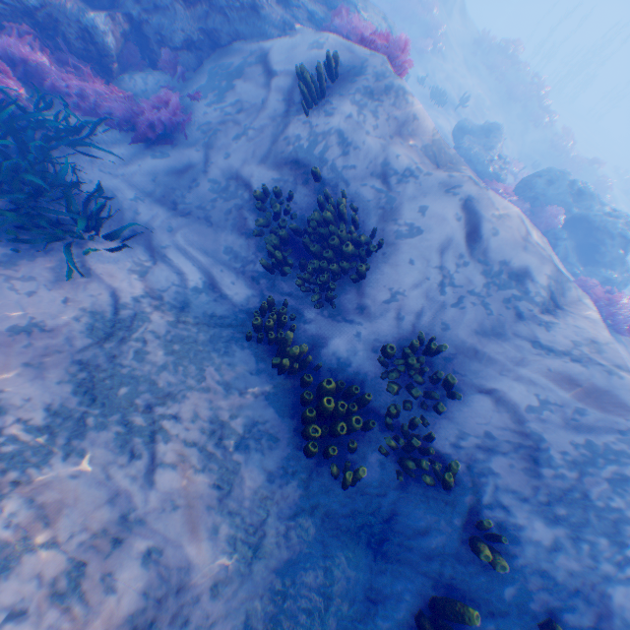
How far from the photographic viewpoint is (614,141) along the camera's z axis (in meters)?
45.1

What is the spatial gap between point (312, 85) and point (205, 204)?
126 inches

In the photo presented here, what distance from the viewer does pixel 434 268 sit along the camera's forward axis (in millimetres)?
5699

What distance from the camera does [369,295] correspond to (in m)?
5.89

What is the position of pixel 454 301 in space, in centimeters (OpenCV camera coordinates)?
(248, -24, 562)

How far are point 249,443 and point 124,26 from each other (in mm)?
9233

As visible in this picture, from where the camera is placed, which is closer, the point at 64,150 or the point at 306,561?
the point at 306,561

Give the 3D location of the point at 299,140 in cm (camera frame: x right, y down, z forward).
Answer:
(-31, -359, 648)

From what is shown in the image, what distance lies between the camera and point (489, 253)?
575 centimetres

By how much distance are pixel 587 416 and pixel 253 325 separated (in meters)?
5.08

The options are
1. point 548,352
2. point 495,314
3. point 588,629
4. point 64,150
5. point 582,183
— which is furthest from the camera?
point 582,183

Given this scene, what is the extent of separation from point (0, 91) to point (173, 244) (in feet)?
14.0

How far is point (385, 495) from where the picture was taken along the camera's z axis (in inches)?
172

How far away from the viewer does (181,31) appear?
7516 mm

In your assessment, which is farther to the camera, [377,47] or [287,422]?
[377,47]

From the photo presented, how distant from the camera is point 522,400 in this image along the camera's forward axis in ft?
15.3

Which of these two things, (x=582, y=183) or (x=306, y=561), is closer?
(x=306, y=561)

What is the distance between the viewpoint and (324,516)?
417 cm

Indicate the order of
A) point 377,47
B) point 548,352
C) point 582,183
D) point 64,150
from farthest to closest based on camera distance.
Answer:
point 582,183 > point 377,47 > point 64,150 > point 548,352

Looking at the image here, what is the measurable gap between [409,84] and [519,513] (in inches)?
888

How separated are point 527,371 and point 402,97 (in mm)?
5816

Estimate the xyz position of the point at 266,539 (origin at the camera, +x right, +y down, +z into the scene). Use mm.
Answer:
(-582, 2685, 3760)

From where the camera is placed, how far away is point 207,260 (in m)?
6.33
